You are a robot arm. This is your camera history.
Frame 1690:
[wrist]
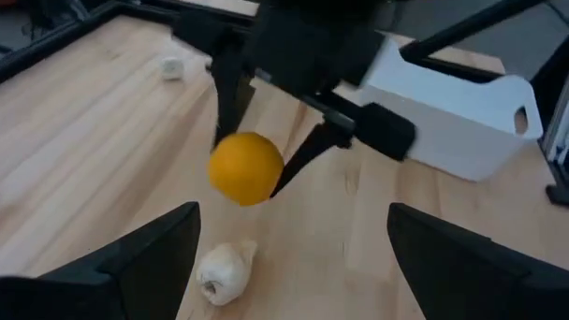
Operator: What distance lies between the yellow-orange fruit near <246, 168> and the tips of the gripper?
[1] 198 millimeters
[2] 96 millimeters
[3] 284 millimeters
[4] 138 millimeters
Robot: 2
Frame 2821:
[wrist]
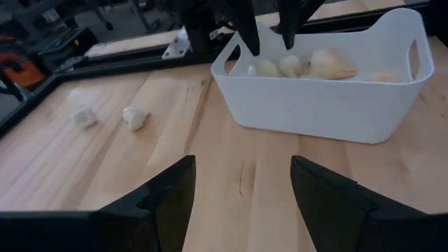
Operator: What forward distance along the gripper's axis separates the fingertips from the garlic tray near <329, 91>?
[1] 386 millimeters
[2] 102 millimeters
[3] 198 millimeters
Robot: 2
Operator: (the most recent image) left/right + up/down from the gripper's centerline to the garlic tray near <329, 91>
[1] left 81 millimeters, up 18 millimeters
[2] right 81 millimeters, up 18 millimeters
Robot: 2
